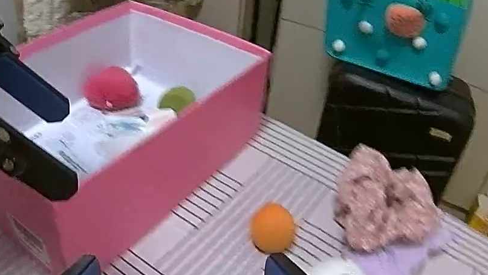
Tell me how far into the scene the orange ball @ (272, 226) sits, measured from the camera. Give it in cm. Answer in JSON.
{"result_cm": 37.6}
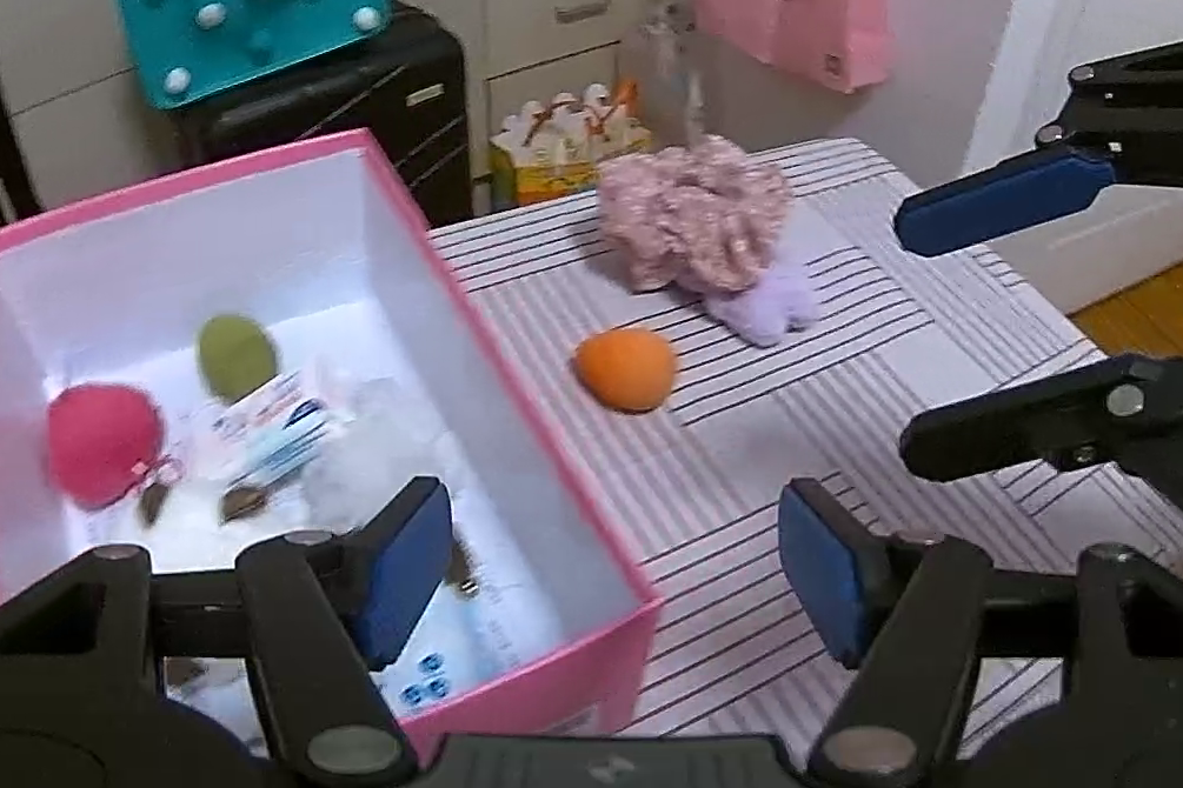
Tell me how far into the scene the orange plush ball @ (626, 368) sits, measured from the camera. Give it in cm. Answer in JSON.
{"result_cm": 42.2}
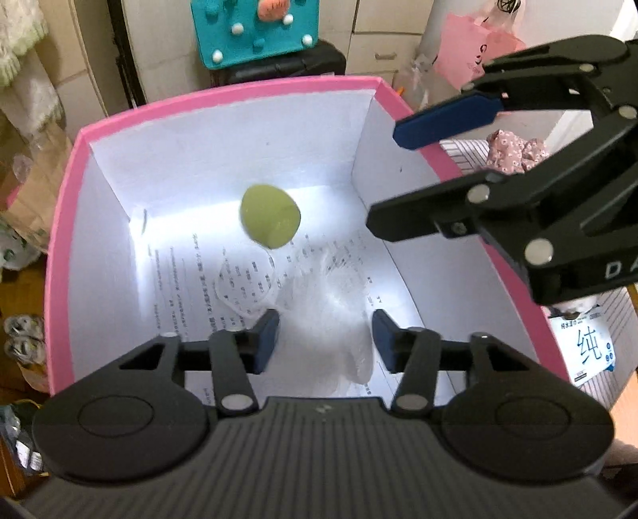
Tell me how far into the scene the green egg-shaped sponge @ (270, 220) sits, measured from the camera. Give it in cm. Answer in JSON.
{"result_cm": 20.6}
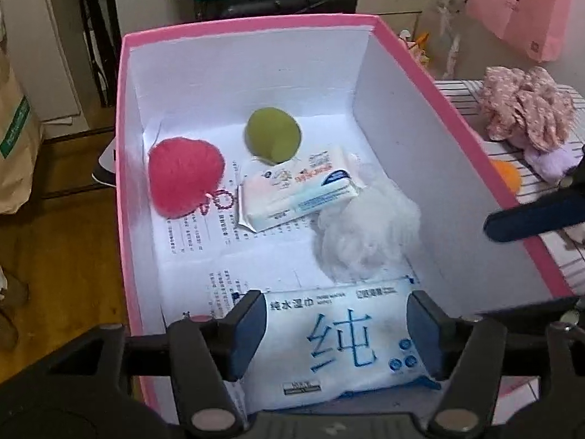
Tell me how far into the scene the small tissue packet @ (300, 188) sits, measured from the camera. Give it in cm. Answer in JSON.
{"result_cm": 27.9}
